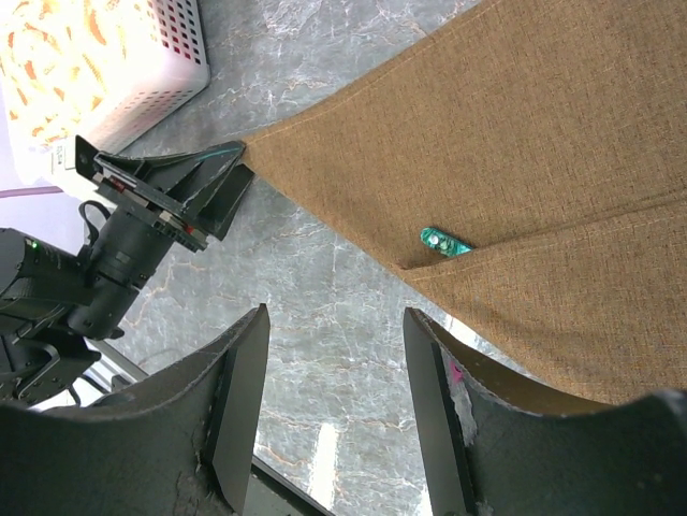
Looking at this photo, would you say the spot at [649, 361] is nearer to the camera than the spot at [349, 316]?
Yes
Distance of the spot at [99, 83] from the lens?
Approximately 428 millimeters
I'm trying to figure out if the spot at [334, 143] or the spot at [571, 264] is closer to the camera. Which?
The spot at [571, 264]
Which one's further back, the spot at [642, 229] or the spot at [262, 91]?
The spot at [262, 91]
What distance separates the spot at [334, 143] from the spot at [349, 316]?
Approximately 145 millimeters
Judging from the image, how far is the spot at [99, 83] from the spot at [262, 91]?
Approximately 177 millimeters
